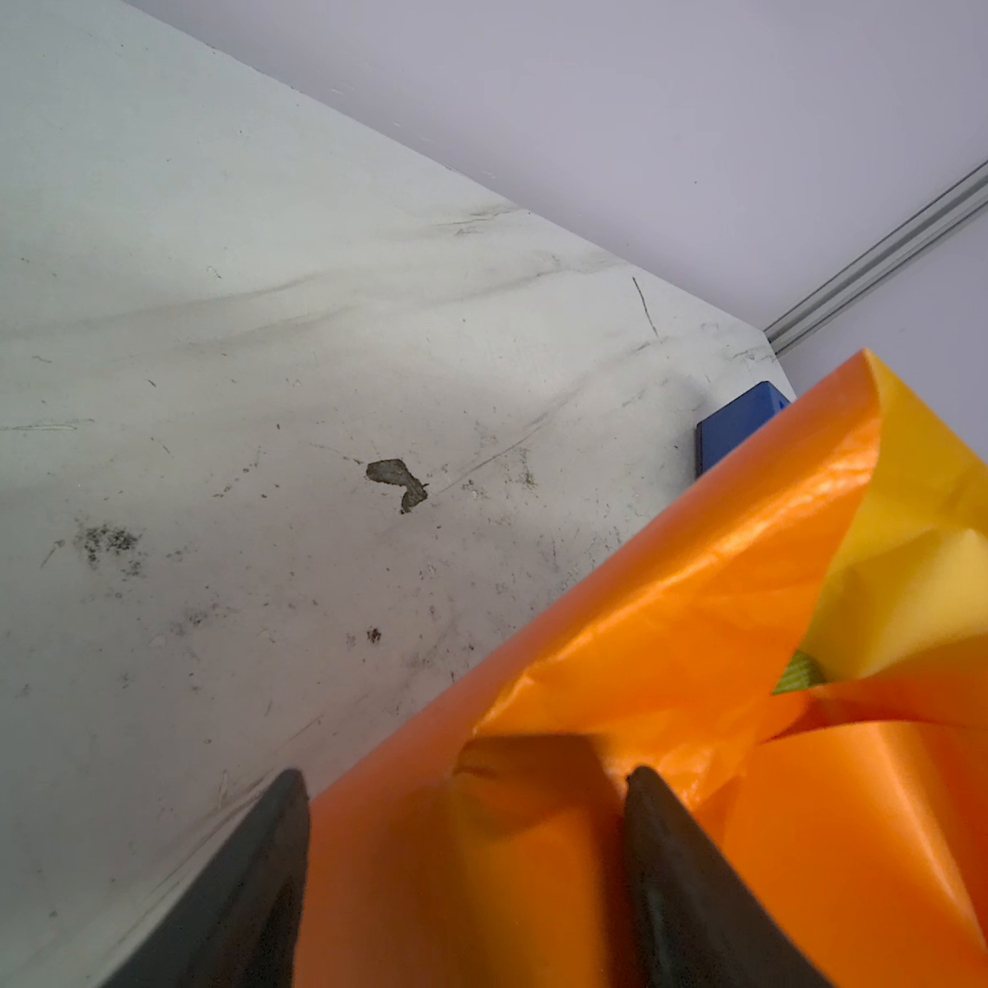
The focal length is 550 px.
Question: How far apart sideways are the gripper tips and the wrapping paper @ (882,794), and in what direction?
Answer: right by 8 centimetres

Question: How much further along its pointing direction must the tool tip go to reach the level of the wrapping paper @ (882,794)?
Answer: ~1 centimetre

